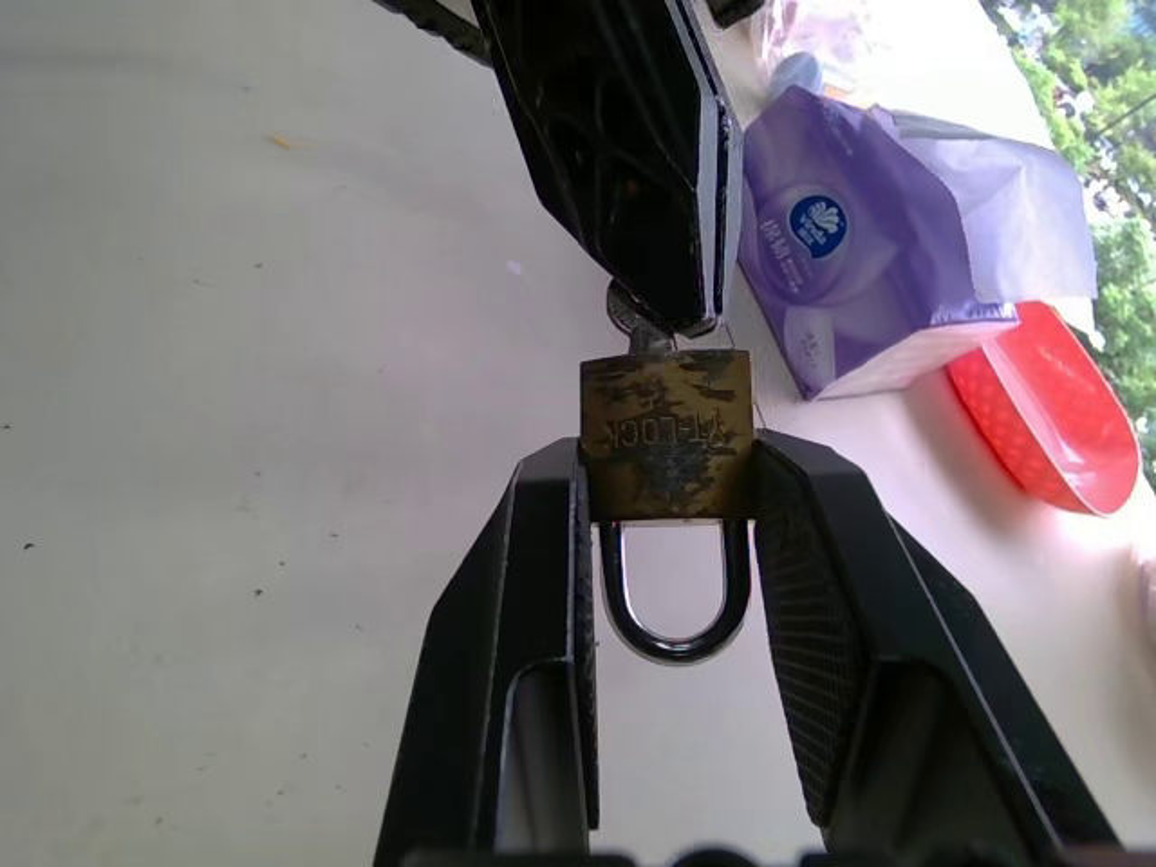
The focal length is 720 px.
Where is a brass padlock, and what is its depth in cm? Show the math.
Location: (669, 416)
Opposite edges: (582, 438), (753, 433)
Size in the image = √((753 − 582)² + (438 − 433)²) = 171 px
Physical size ≈ 2.3 cm
Distance = focal length × physical size / size in the image = 720 × 2.3 / 171 = 9.7 cm
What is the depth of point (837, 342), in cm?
27.0
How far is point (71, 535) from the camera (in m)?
0.14
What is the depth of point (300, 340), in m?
0.19
